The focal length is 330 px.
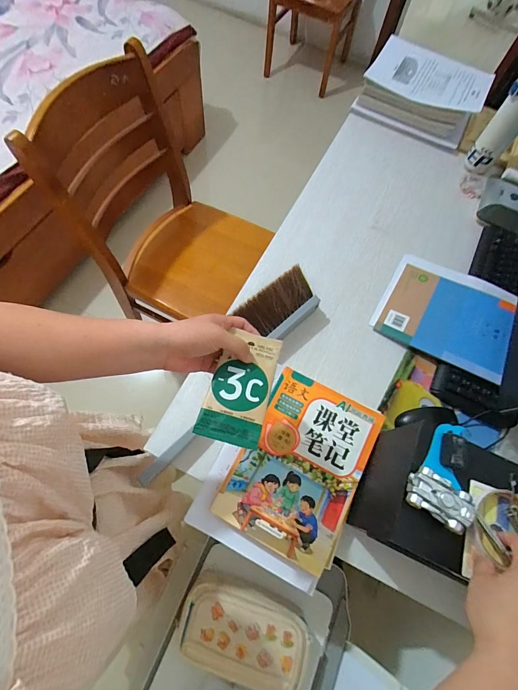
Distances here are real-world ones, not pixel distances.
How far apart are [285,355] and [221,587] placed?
0.418 meters

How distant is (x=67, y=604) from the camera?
221 mm

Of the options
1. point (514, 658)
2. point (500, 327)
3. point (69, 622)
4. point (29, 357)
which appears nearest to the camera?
point (69, 622)

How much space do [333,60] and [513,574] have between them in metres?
2.471

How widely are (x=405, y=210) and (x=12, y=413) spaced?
2.759 ft

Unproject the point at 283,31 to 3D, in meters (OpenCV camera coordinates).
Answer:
(0.142, -1.822, 1.932)

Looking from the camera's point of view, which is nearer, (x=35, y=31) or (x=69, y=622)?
(x=69, y=622)

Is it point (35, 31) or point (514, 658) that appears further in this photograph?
point (35, 31)

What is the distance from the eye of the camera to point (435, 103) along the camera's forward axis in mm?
817

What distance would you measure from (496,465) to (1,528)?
1.615 feet

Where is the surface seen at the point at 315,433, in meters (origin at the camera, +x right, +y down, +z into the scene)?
(0.093, 0.145, 0.546)

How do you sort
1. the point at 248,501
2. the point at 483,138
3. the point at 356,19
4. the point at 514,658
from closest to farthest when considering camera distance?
the point at 514,658
the point at 248,501
the point at 483,138
the point at 356,19

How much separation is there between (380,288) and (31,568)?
682 millimetres

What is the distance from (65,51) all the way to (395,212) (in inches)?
67.56

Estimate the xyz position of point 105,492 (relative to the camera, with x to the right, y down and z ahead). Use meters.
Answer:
(-0.186, 0.179, 0.403)

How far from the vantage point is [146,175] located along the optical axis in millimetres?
1007

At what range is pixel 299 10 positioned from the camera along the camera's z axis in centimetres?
173.8

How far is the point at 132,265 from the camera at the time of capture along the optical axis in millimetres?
1144

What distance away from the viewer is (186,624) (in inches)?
21.85

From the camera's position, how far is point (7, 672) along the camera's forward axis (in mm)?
181

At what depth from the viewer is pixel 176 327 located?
37.0cm

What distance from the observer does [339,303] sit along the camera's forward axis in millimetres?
685

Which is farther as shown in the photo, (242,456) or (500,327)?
(500,327)
